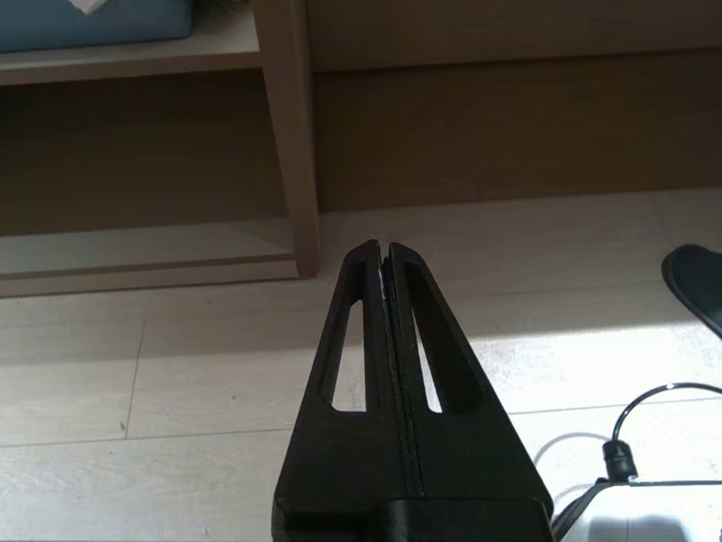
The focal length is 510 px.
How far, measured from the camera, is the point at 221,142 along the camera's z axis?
36.14 inches

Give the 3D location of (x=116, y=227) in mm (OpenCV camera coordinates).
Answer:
(-400, -71, 821)

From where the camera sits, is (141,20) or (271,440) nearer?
(141,20)

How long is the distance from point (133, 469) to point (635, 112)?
1.12m

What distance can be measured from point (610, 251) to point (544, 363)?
0.825ft

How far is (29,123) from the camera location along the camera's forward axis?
37.11 inches

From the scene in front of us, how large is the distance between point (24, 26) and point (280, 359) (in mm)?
520

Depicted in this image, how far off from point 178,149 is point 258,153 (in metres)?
0.15

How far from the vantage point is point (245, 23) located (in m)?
0.52

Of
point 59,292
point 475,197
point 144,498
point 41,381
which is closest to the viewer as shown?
point 144,498

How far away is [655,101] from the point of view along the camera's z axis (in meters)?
1.08

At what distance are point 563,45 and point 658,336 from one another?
662 millimetres

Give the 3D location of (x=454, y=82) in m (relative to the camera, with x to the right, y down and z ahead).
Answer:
(0.200, -0.403, 1.113)

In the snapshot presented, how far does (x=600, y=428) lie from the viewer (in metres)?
0.73

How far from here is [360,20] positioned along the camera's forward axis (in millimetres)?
1032

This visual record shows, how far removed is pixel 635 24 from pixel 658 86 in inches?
5.40

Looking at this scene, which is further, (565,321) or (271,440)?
(565,321)

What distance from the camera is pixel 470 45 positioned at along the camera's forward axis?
1.10 m

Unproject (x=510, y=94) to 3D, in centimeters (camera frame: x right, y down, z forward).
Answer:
(31.3, -37.0, 109.3)

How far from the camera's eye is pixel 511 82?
3.650 feet

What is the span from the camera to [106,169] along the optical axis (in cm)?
88.5

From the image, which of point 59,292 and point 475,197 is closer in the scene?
point 59,292

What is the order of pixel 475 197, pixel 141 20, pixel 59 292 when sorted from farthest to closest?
pixel 475 197, pixel 59 292, pixel 141 20
